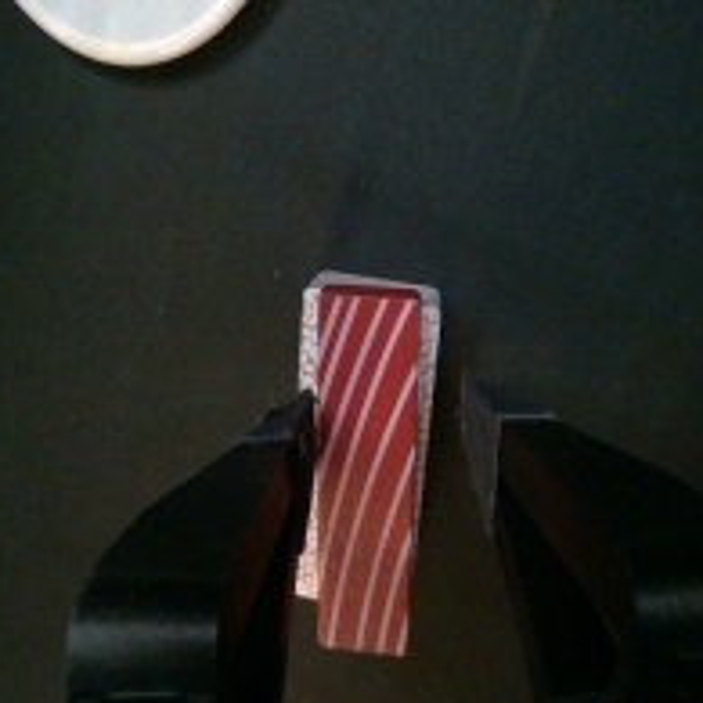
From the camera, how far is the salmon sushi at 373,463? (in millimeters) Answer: approximately 140 mm
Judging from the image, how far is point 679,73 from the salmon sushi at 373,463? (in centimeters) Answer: approximately 10.3 cm
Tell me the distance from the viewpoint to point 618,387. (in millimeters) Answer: approximately 150 mm
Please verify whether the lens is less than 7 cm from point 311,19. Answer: no
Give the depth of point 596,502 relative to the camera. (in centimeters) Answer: approximately 8.4 cm
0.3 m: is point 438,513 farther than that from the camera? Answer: no
